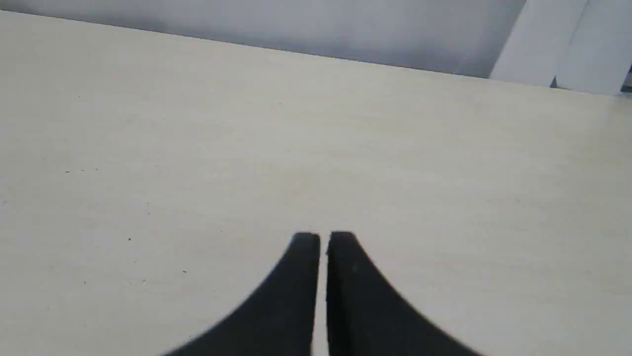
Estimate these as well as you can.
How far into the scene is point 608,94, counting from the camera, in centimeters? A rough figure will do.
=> 72 centimeters.
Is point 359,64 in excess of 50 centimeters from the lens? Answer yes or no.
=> Yes.
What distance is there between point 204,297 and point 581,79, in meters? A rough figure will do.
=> 0.68 meters.
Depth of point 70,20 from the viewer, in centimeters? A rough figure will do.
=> 66 centimeters.
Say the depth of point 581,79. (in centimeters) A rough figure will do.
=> 70 centimeters.
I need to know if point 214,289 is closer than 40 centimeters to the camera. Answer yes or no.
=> Yes.
